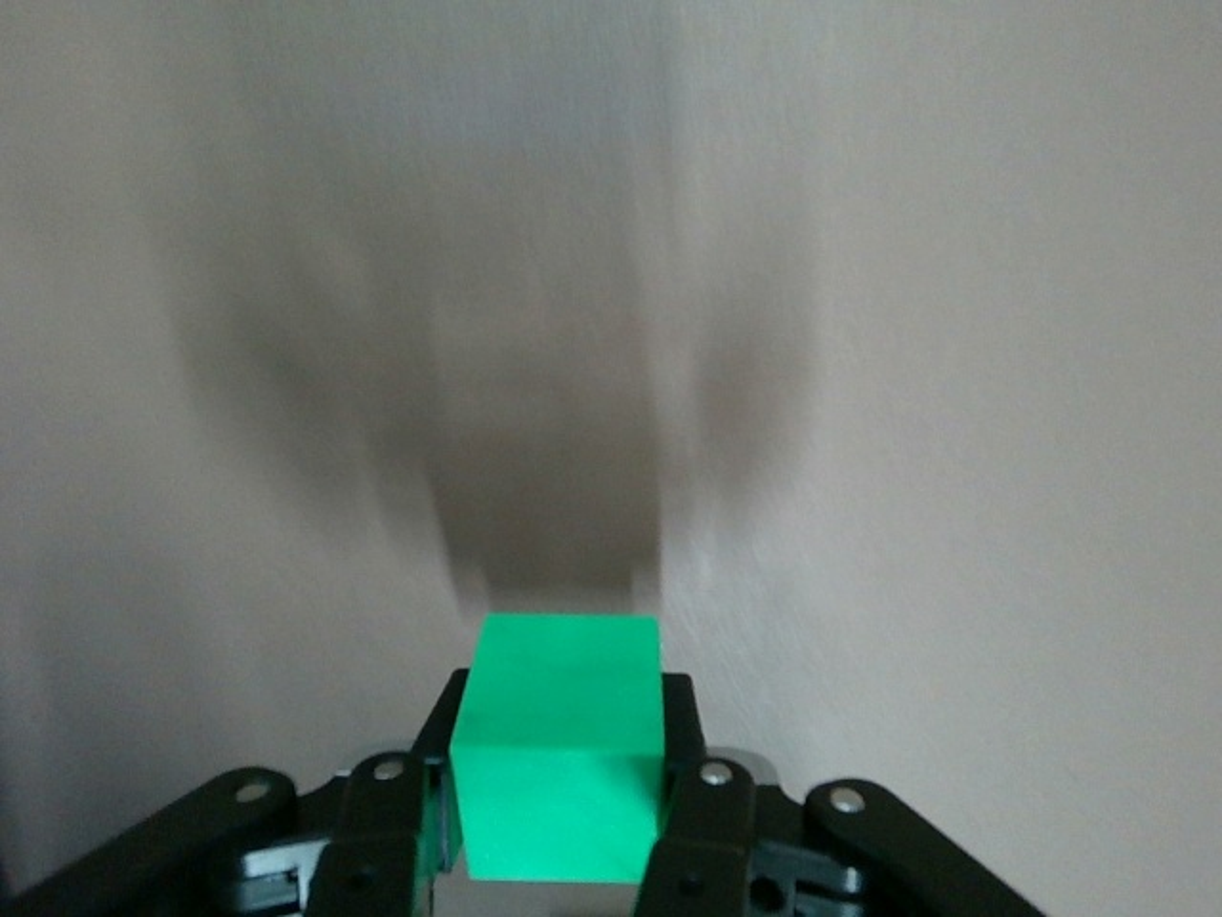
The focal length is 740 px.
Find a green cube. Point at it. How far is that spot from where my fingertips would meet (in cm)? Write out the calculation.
Where the fingertips would meet: at (570, 746), depth ≈ 16.4 cm
Green cube: at (558, 744), depth ≈ 12.0 cm
Ahead = object depth - fingertip depth = 12.0 - 16.4 = -4.4 cm
Right of the fingertips ≈ 0.1 cm
Down from the fingertips ≈ -1.7 cm
Straight-line distance = sqrt(ahead^2 + right^2 + down^2) = sqrt((-4.4)^2 + 0.1^2 + (-1.7)^2) = 4.7 cm
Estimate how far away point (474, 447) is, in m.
0.17
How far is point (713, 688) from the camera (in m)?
0.19
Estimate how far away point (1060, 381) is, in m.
0.16
